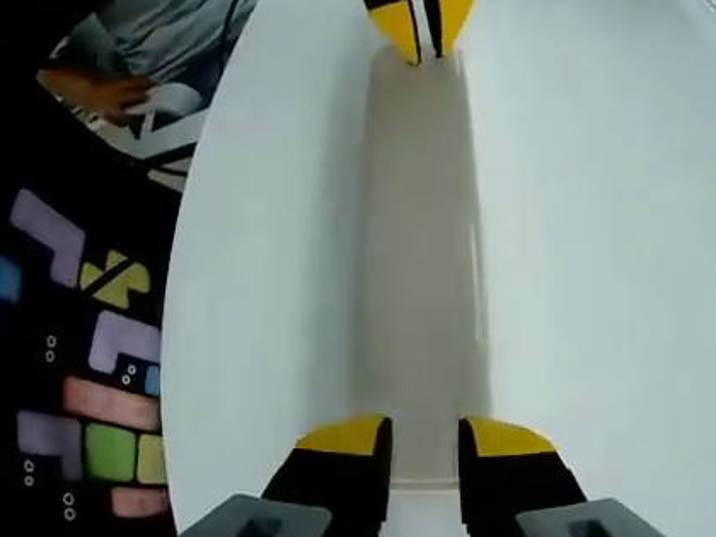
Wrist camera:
The camera is separated from the long white cutlery case at <423, 275> by 128 mm.
Comparing the white table at <653, 275> with the surface at <449, 409>, the object at greater depth is the white table at <653, 275>.
The depth of the surface at <548, 21> is 212 mm.
The range from the camera to the surface at <428, 50> is 180 mm.
When the surface at <519, 333> and the surface at <167, 438> are compared by distance to the camera, the closer is the surface at <519, 333>.
The range from the camera to the surface at <665, 302> is 136 mm.
The distance between the lens and the surface at <534, 418> is 139 mm.
